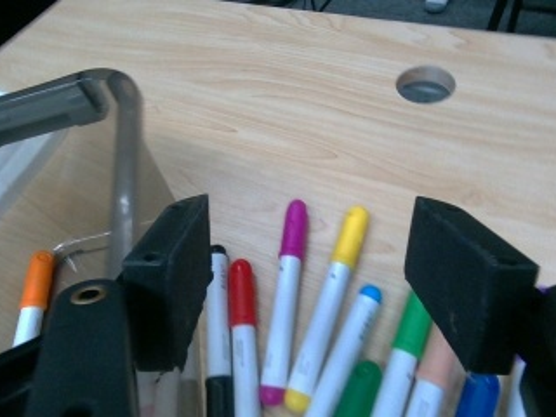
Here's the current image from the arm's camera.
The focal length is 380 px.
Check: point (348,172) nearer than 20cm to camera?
Nope.

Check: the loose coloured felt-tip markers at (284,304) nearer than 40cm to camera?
Yep.

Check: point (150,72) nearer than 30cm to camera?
Nope.

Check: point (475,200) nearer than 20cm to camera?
Nope.

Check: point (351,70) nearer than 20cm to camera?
Nope.

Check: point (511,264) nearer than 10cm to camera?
Yep.

